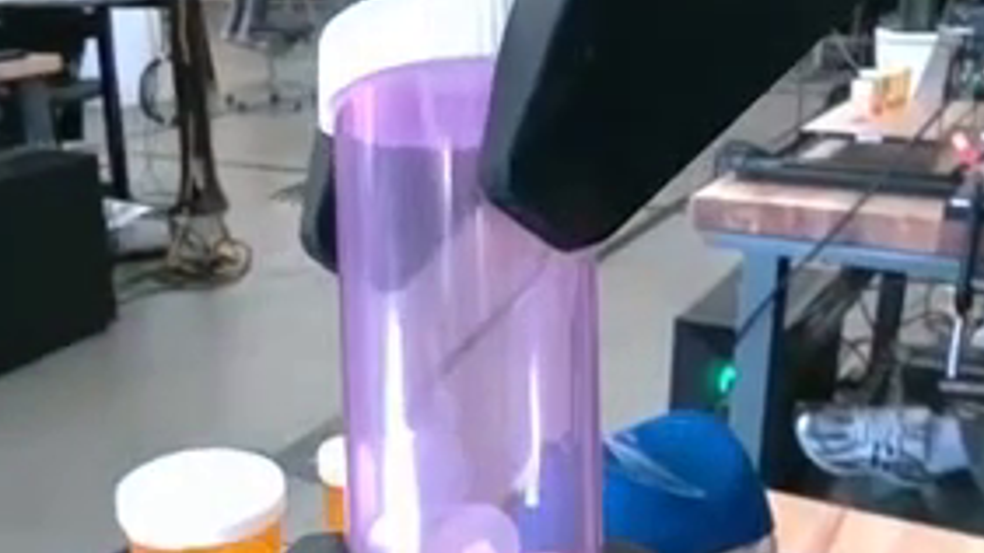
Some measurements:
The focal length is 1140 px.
**Question:** Estimate the distance between the camera and the white cap at 204,495.
**Answer:** 308 mm.

**Question:** Camera-to-pink bottle range?
**Answer:** 99 mm.

**Question:** will need to grip the white cap at 204,495, how wide is it
**Answer:** 46 mm.

